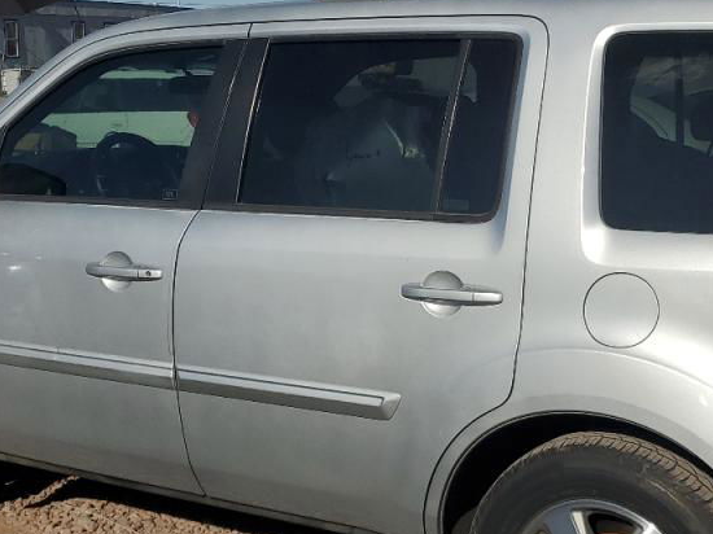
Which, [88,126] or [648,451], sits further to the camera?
[88,126]

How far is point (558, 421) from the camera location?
3519 mm

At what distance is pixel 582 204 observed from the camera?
344 cm

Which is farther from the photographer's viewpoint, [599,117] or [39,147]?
[39,147]

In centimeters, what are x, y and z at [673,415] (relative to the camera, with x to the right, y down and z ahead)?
(76, 36, 322)

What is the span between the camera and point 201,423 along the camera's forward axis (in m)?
4.14

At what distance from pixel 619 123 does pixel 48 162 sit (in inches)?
81.8

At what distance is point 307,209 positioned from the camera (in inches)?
156

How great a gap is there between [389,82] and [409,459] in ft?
3.56

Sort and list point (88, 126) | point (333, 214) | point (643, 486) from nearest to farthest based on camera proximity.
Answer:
point (643, 486) → point (333, 214) → point (88, 126)

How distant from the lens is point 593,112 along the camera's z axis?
349 cm

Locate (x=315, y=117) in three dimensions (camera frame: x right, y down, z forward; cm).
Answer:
(-12, -44, 408)

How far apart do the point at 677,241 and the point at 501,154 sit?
0.57 m

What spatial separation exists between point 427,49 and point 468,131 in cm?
31

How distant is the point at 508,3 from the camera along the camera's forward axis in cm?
376

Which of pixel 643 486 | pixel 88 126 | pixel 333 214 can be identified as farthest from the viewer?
pixel 88 126

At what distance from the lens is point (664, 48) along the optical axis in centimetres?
345

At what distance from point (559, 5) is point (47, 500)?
3.09 metres

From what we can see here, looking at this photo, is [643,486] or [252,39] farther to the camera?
[252,39]

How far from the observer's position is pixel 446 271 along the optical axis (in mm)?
3597

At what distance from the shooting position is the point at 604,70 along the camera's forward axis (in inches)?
138

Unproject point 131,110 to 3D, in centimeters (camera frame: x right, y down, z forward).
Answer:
(-74, -51, 456)

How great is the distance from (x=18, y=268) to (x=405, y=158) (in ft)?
4.72
